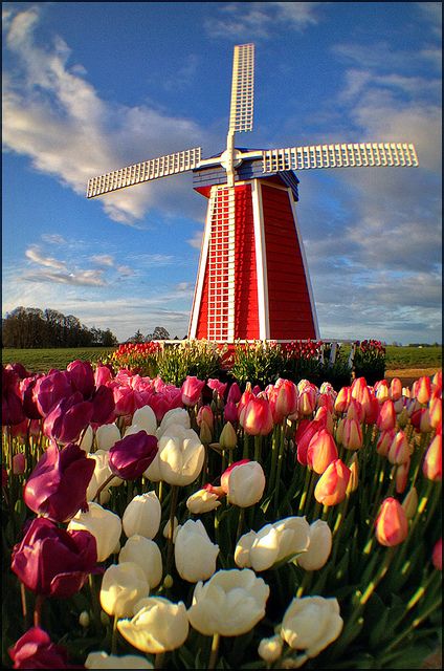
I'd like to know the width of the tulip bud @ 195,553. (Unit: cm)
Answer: 4.6
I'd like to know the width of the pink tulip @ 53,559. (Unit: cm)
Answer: 6.6
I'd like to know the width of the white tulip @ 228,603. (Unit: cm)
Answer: 8.2
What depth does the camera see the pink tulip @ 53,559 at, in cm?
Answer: 74.3
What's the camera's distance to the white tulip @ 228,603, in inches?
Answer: 30.5
